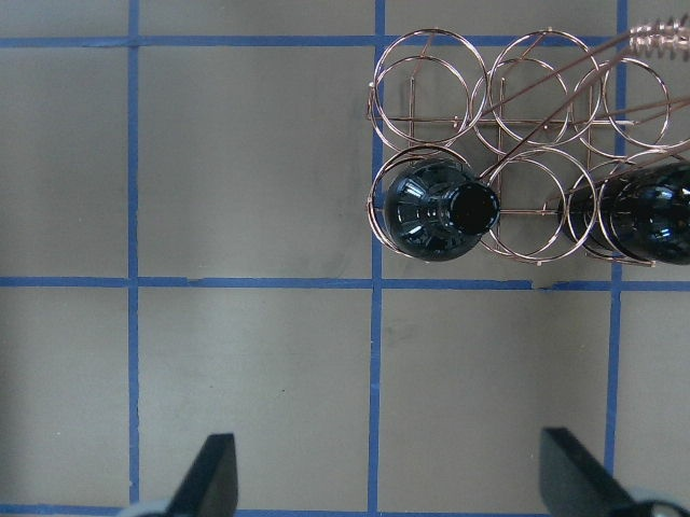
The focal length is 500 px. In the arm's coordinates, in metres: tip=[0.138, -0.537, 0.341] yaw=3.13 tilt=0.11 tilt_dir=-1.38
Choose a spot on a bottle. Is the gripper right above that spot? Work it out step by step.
Bottle: pixel (439, 210)
Where the gripper would land: (368, 321)
Gap right in the picture ≈ 0.034 m
Gap up in the picture ≈ 0.084 m
Picture right, in the arm's axes = (cos(yaw), sin(yaw)) = (cos(3.13), sin(3.13)) = (-1.000, 0.012)
Picture up, in the arm's axes = (-sin(yaw), cos(yaw)) = (-0.012, -1.000)
Move = gap right × picture right + gap up × picture up = 0.034 × (-1.000, 0.012) + 0.084 × (-0.012, -1.000) = (-0.035, -0.084) m
Goal = tip + move = (0.138, -0.537) + (-0.035, -0.084) = (0.103, -0.621) m
Length of the move = √((-0.035)² + (-0.084)²) = 0.091 m
Lined up (within 0.02 m)? 0.091 ≥ 0.02, so no
